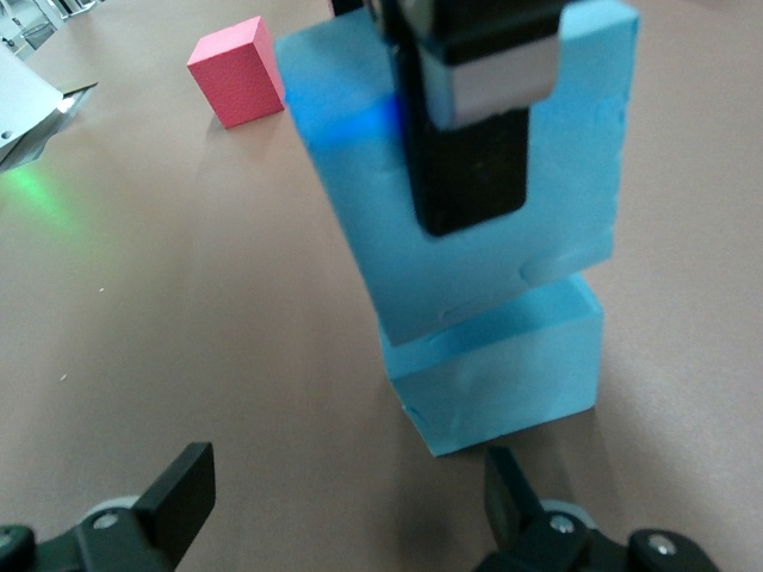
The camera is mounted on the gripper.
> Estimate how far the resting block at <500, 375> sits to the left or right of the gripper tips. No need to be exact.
I'd say 0.05 meters right.
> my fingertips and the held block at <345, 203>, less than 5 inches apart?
Yep
